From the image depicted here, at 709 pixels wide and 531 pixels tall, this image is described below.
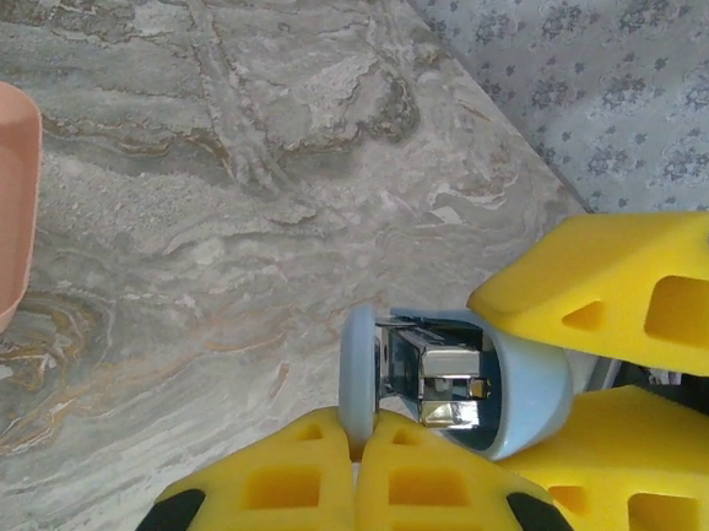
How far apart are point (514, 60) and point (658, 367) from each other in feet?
2.128

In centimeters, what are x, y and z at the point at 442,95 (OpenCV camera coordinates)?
(10.0, -19.4, 54.6)

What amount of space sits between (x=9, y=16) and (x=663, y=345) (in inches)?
15.55

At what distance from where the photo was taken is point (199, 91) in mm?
361

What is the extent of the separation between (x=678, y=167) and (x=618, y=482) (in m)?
0.633

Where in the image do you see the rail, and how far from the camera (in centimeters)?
(440, 378), 8.5 centimeters

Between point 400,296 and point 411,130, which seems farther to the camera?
point 411,130

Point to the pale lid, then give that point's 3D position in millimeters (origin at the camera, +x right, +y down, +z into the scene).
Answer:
(357, 378), at (0, 19, 79)

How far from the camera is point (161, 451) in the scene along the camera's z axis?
241mm

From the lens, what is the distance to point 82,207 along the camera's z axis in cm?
27.5

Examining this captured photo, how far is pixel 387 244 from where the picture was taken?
39.1cm

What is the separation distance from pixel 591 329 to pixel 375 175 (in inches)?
14.05

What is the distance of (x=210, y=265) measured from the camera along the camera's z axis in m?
0.302

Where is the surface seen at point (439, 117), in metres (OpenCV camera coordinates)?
(0.092, -0.161, 0.521)

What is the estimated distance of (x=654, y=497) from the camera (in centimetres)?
8.3

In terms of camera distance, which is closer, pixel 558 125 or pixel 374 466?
pixel 374 466

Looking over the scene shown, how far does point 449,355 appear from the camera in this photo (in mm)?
84

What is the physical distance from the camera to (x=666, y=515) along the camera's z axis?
8.1cm

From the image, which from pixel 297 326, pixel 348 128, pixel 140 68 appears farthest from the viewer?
pixel 348 128
